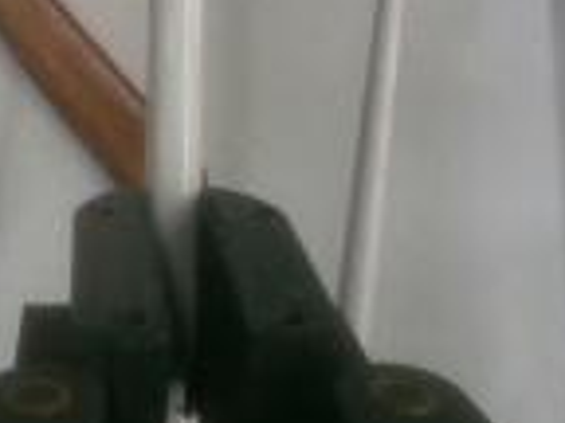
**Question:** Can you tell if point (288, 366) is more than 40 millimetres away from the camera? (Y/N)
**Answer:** Y.

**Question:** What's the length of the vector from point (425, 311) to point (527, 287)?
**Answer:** Approx. 3.0 centimetres.

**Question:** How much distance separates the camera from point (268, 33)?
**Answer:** Approx. 19.0 centimetres.

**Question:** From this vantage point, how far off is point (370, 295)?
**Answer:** Approx. 20.5 centimetres.

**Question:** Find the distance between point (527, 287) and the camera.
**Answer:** Approx. 22.8 centimetres.

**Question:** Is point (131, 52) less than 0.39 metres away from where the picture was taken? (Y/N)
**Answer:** Y.

